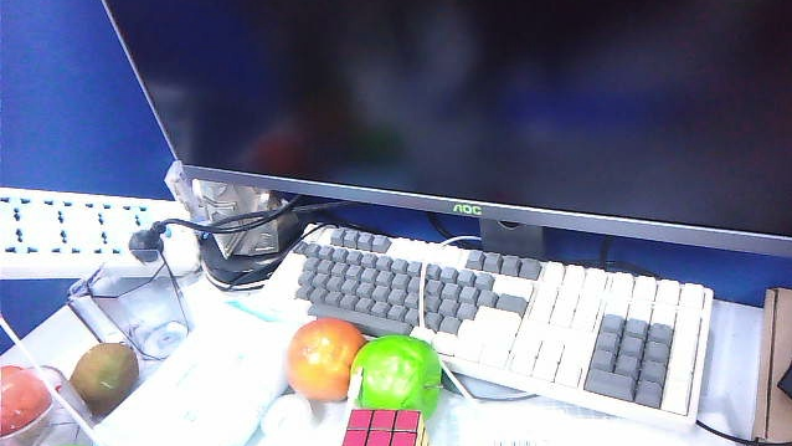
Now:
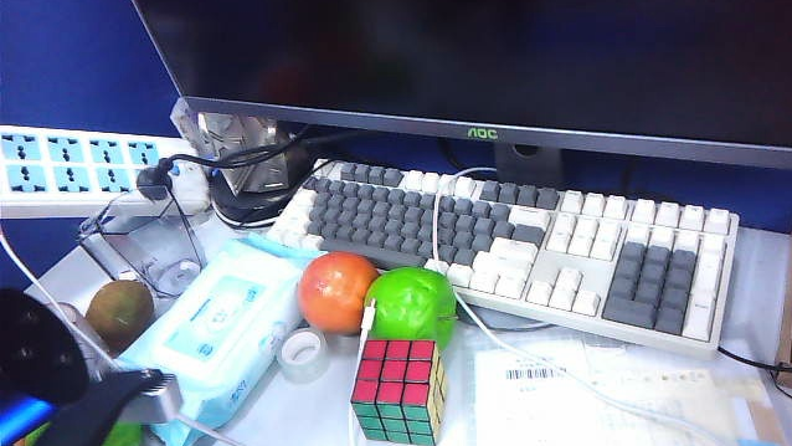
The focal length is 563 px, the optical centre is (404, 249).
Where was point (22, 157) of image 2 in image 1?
[18, 219]
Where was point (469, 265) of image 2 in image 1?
[455, 333]
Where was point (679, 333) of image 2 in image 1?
[658, 406]
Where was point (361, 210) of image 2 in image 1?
[350, 276]
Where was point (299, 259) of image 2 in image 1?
[288, 324]
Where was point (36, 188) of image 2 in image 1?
[29, 249]
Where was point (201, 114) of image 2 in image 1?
[196, 180]
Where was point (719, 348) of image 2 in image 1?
[697, 422]
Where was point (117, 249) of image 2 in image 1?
[105, 310]
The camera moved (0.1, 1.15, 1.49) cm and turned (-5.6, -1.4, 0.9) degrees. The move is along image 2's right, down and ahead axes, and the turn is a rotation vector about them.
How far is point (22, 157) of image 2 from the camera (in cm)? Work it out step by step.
Same point in image 1: (18, 219)
Lens distortion: small
With the camera's turn undone = (18, 219) rotated by (5.6, 1.4, -0.9) degrees = (34, 170)
Shift in y = 170 − 157 = 13 px
Pixels from centre = 170 − 249 = -79 px
Depth = (focal length × move down − pixels from centre × move ahead) / shift = (563 × 1.15 − (-79) × 1.49) / 13 = (647.45 − (-117.71)) / 13 = 765.16 / 13 = 58.9 cm
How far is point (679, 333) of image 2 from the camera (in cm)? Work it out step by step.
Same point in image 1: (658, 406)
Lens distortion: small
With the camera's turn undone = (658, 406) rotated by (5.6, 1.4, -0.9) degrees = (671, 345)
Shift in y = 345 − 333 = 12 px
Pixels from centre = 345 − 249 = 96 px
Depth = (focal length × move down − pixels from centre × move ahead) / shift = (563 × 1.15 − 96 × 1.49) / 12 = (647.45 − 143.04) / 12 = 504.41 / 12 = 42.0 cm
